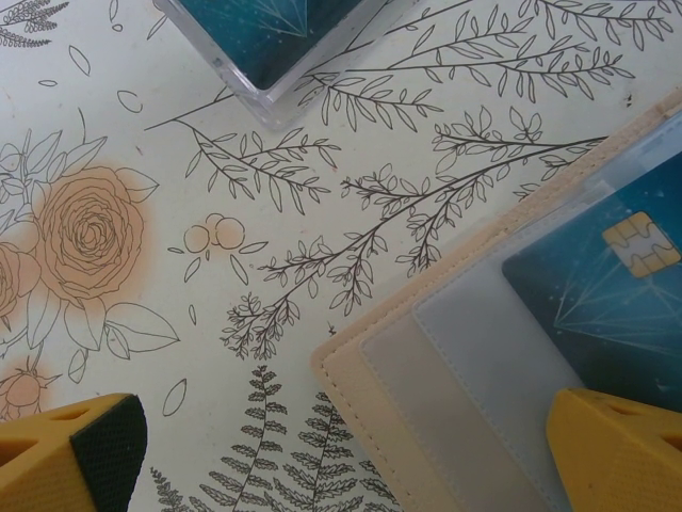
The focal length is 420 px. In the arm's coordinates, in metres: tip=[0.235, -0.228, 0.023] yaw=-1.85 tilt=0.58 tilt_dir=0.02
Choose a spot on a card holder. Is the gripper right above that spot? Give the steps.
Card holder: at (448, 373)
Spot straight below the gripper: (357, 396)
Error right in the image: about 0.023 m
Error up in the image: about 0.006 m
Image right, in the arm's axes = (cos(yaw), sin(yaw)) = (cos(-1.85), sin(-1.85)) = (-0.276, -0.961)
Image up, in the arm's axes = (-sin(yaw), cos(yaw)) = (0.961, -0.276)
Move = error right * image right + error up * image up = 0.023 * (-0.276, -0.961) + 0.006 * (0.961, -0.276) = (-0.001, -0.024) m
Goal = tip + move = (0.235, -0.228) + (-0.001, -0.024) = (0.234, -0.252) m
Length of the move = sqrt((-0.001)^2 + (-0.024)^2) = 0.024 m
Lined up (within 0.02 m)? 0.024 >= 0.02, so no
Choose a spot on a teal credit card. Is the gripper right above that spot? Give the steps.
Teal credit card: at (607, 309)
Spot straight below the gripper: (357, 396)
Error right in the image: about 0.058 m
Error up in the image: about 0.022 m
Image right, in the arm's axes = (cos(yaw), sin(yaw)) = (cos(-1.85), sin(-1.85)) = (-0.276, -0.961)
Image up, in the arm's axes = (-sin(yaw), cos(yaw)) = (0.961, -0.276)
Move = error right * image right + error up * image up = 0.058 * (-0.276, -0.961) + 0.022 * (0.961, -0.276) = (0.005, -0.062) m
Goal = tip + move = (0.235, -0.228) + (0.005, -0.062) = (0.240, -0.290) m
Length of the move = sqrt(0.005^2 + (-0.062)^2) = 0.062 m
Lined up (within 0.02 m)? 0.062 >= 0.02, so no
